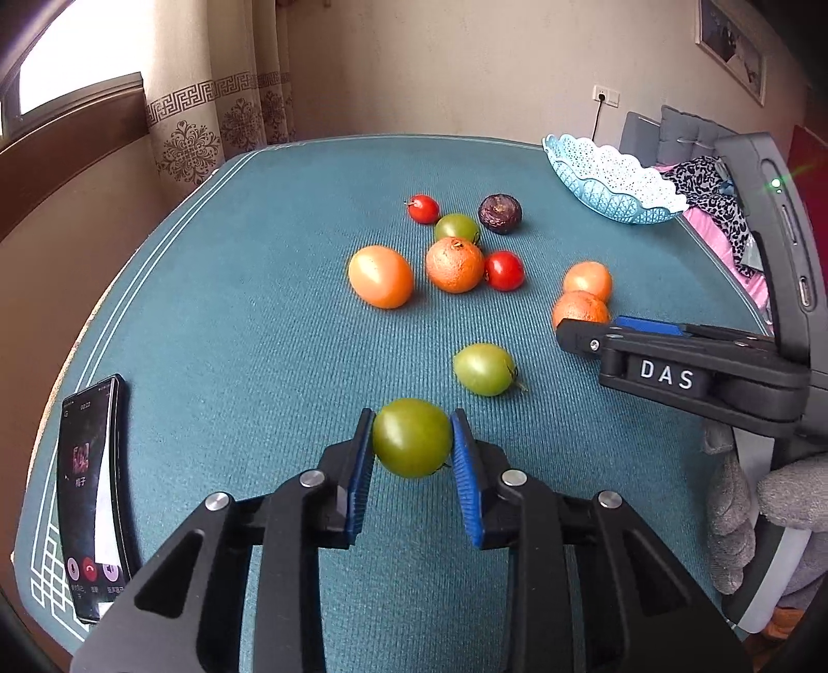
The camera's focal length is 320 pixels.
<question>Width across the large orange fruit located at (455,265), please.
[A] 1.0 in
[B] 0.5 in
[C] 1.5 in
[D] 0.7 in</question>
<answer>C</answer>
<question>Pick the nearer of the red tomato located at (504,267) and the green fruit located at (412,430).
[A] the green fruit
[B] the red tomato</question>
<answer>A</answer>
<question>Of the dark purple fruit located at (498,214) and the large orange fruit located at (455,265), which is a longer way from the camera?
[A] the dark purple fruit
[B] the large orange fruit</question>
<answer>A</answer>
